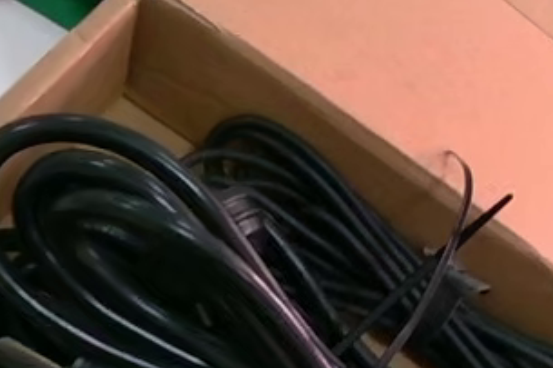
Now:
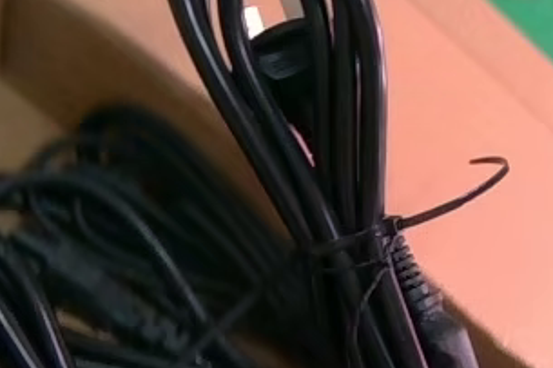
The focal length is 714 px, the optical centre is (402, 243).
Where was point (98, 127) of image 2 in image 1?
[223, 142]
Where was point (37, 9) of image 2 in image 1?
[167, 30]
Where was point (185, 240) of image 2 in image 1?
[317, 244]
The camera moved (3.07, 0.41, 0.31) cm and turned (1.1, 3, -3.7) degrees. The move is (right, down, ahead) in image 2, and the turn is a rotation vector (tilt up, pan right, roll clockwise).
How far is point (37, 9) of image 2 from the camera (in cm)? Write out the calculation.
In image 1: (167, 30)
Lens distortion: small
Without the rotation = (167, 30) rotated by (-1.1, -3, 3.7) degrees = (140, 25)
Parallax in x = 140 - 37 = 103 px
Pixels from centre = 140 - 402 = -262 px
Depth = (focal length * move right - pixels from centre * move ahead) / parallax = (714 * 3.07 - (-262) * 0.31) / 103 = (2191.98 - (-81.22)) / 103 = 2273.2 / 103 = 22.1 cm
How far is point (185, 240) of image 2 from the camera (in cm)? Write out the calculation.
In image 1: (317, 244)
Lens distortion: small
Without the rotation = (317, 244) rotated by (-1.1, -3, 3.7) degrees = (278, 251)
Parallax in x = 278 - 185 = 93 px
Pixels from centre = 278 - 402 = -124 px
Depth = (focal length * move right - pixels from centre * move ahead) / parallax = (714 * 3.07 - (-124) * 0.31) / 93 = (2191.98 - (-38.44)) / 93 = 2230.42 / 93 = 24.0 cm
